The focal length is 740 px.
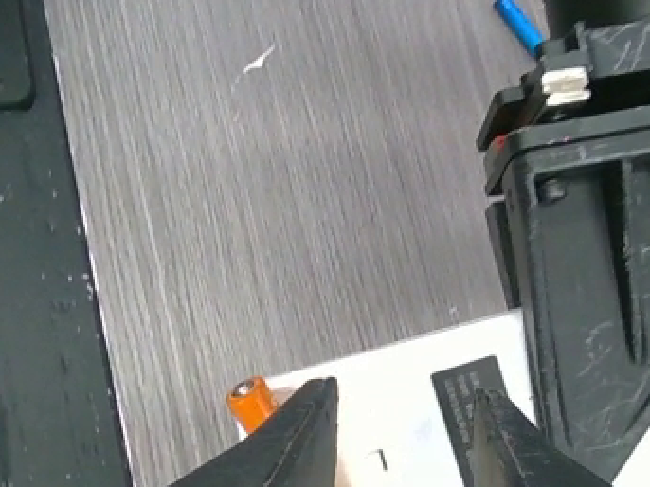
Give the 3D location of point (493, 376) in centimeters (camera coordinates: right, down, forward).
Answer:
(4.1, 3.3, 17.7)

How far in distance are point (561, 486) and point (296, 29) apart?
36.8 centimetres

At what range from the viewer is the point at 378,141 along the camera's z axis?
413 millimetres

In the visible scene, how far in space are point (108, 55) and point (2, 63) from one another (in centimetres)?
4.8

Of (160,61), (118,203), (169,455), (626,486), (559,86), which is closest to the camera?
(559,86)

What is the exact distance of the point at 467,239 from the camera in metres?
0.41

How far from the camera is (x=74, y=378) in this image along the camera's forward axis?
0.35m

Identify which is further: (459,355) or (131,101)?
(131,101)

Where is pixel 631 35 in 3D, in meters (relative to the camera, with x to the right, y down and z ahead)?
(0.064, -0.043, 0.151)

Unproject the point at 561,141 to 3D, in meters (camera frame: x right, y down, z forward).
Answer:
(0.050, -0.022, 0.155)

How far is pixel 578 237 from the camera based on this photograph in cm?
16.6

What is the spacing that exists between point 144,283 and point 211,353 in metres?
0.05

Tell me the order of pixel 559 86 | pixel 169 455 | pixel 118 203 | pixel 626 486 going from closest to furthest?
pixel 559 86 < pixel 626 486 < pixel 169 455 < pixel 118 203

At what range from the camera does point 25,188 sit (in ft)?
1.20

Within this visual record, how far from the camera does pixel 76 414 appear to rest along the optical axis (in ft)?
1.12

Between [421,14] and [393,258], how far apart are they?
0.15 meters

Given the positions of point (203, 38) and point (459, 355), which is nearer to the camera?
point (459, 355)

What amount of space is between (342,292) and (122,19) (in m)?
0.18

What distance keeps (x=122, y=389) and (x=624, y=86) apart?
0.879 feet

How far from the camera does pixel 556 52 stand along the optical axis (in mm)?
154

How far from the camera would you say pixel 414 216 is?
1.328 feet

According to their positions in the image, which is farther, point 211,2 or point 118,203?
point 211,2

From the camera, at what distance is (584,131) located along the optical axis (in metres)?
0.15
